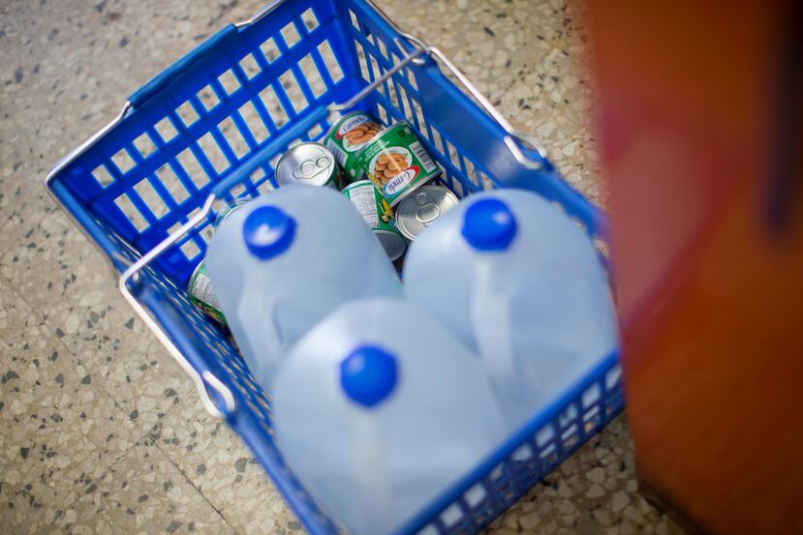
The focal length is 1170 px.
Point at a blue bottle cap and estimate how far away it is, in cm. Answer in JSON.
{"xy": [368, 374], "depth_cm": 81.6}
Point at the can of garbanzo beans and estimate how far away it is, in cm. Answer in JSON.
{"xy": [397, 163], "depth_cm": 110.0}
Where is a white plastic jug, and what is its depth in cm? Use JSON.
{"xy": [515, 293], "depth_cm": 90.8}
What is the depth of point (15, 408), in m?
1.190
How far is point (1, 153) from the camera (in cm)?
134.8
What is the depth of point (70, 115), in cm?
135.2
